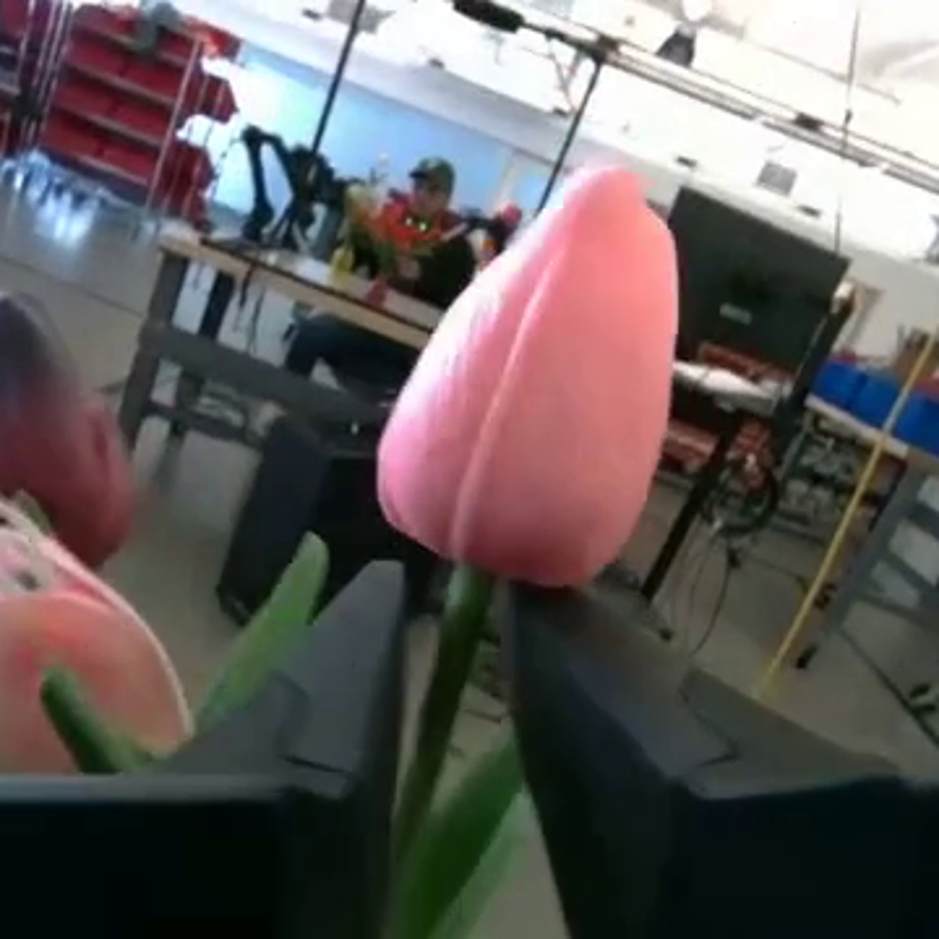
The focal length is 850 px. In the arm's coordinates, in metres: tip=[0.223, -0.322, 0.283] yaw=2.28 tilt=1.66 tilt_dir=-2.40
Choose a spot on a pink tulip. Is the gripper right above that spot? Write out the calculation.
Pink tulip: pixel (541, 392)
Going straight down, the gripper lands at: (473, 604)
Gap right in the picture ≈ -0.006 m, after correcting for the viewing angle (in raw pixels, the point is right of the landing spot)
Gap up in the picture ≈ -0.012 m, after correcting for the viewing angle (in raw pixels, the point is above the landing spot)
Picture right, in the arm's axes = (cos(yaw), sin(yaw)) = (cos(2.28), sin(2.28)) = (-0.651, 0.759)
Picture up, in the arm's axes = (-sin(yaw), cos(yaw)) = (-0.759, -0.651)
Move = gap right * picture right + gap up * picture up = -0.006 * (-0.651, 0.759) + (-0.012) * (-0.759, -0.651) = (0.013, 0.003) m
Goal = tip + move = (0.223, -0.322) + (0.013, 0.003) = (0.236, -0.319) m
Length of the move = sqrt(0.013^2 + 0.003^2) = 0.013 m
Lined up (within 0.02 m)? 0.013 < 0.02, so yes
